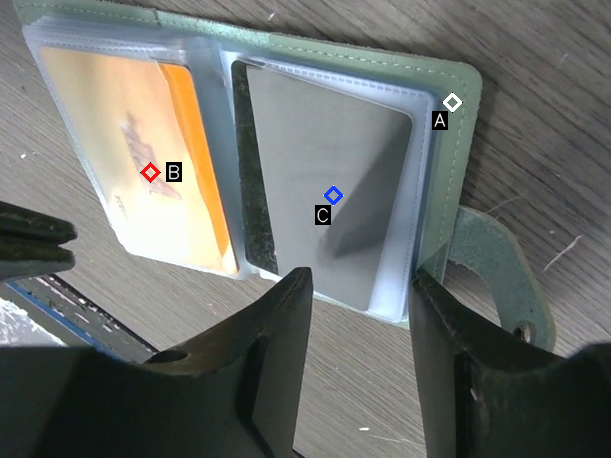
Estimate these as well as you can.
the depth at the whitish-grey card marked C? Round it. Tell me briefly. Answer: I'd estimate 13 cm.
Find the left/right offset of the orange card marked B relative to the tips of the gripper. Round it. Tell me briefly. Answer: Something like 7 cm left.
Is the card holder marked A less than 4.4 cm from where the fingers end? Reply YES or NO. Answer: NO
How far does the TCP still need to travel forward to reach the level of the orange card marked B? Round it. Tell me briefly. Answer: 3 cm in the pointing direction.
